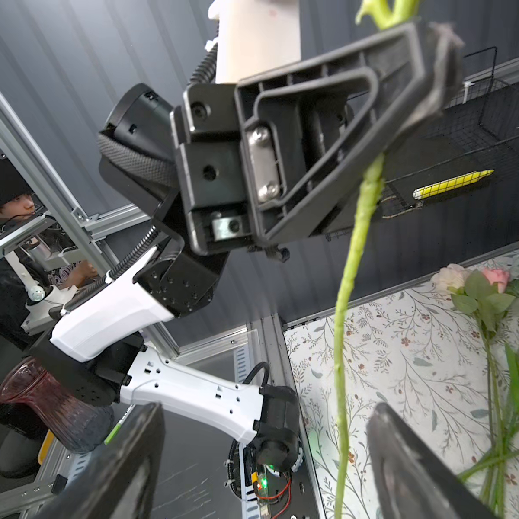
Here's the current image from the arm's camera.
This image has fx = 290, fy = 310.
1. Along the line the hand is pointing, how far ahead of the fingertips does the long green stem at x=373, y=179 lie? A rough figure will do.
The long green stem at x=373, y=179: 4 centimetres.
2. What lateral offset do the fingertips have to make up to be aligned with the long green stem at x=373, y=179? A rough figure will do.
Roughly 4 centimetres to the right for the long green stem at x=373, y=179.
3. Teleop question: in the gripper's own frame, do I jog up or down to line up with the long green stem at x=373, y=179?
In the gripper's frame, the vertical direction toward the long green stem at x=373, y=179 is up.
